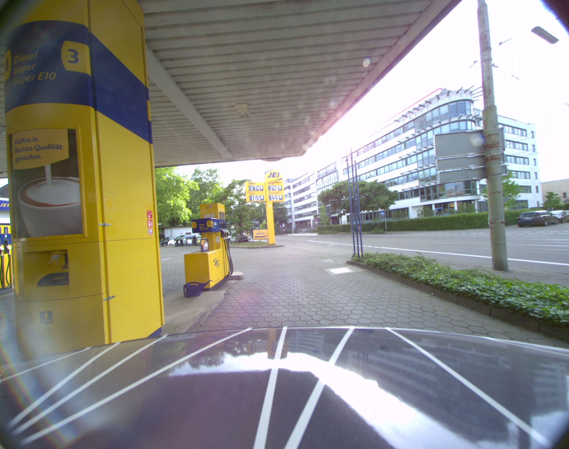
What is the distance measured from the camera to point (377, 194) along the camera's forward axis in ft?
101

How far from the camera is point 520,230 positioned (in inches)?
748

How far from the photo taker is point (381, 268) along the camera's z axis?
636cm

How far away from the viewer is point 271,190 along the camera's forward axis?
20981 mm

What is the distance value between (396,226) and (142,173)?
3436 centimetres

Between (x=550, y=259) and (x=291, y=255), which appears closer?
(x=550, y=259)

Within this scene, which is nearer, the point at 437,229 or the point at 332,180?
the point at 437,229

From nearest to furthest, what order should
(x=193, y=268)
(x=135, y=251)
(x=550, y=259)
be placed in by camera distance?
(x=135, y=251), (x=193, y=268), (x=550, y=259)

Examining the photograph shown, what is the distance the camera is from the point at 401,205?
3887 centimetres

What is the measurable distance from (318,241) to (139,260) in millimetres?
22854

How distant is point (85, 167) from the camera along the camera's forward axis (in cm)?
189

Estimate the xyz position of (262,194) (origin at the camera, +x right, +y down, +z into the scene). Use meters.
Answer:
(-2.39, -3.31, 20.62)

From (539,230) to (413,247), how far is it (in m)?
14.4

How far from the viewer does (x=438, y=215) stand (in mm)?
31735

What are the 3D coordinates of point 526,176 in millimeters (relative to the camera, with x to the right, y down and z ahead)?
(52326, -10849, 43369)

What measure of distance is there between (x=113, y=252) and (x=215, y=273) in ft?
10.1

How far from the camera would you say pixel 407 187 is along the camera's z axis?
37.4m

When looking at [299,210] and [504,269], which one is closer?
[504,269]

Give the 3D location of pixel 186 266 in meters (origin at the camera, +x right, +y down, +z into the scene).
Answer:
(-2.28, 0.91, 4.62)

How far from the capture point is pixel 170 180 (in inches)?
1488

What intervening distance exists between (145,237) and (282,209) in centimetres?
6359

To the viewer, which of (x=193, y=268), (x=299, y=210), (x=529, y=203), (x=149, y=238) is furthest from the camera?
(x=299, y=210)

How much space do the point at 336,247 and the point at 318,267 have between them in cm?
913
